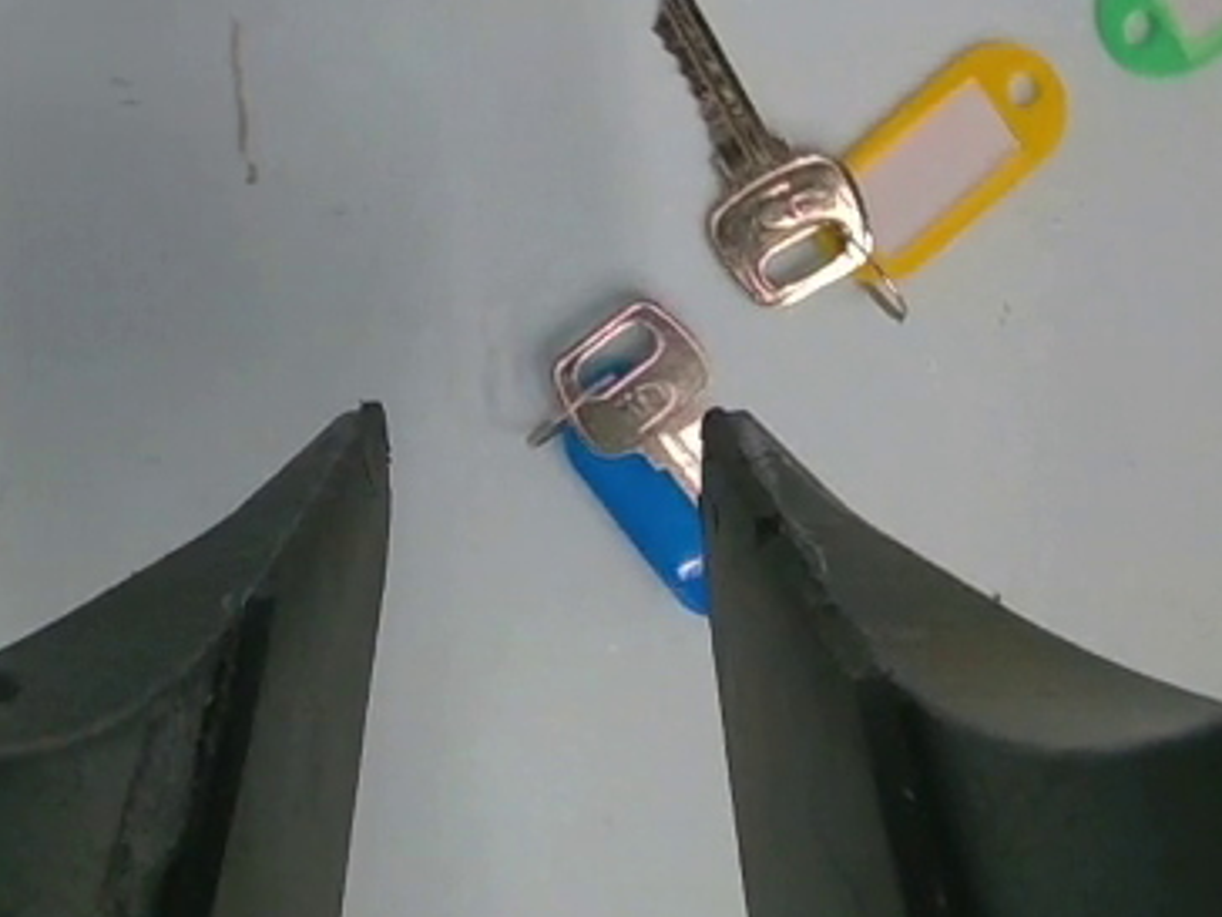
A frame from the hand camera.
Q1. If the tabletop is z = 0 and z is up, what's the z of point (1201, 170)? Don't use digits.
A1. Zero centimetres.

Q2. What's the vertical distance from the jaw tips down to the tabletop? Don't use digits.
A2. Seven centimetres.

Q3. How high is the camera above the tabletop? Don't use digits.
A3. Twenty-one centimetres.

